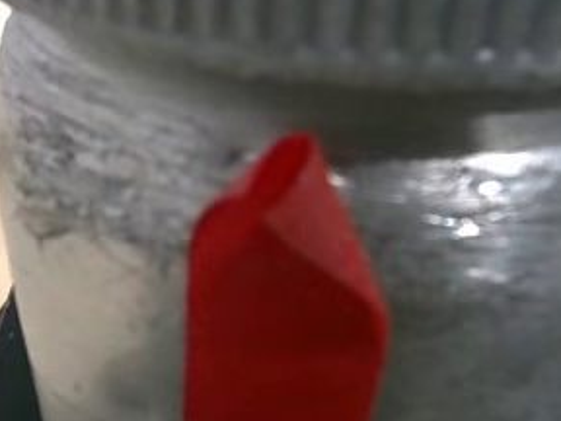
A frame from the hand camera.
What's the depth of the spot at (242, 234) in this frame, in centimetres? 5.5 centimetres
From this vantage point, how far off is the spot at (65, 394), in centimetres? 5.5 centimetres
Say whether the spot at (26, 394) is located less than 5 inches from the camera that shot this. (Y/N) Y
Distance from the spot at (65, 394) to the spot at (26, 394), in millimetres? 11 millimetres
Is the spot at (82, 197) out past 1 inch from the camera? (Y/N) Y
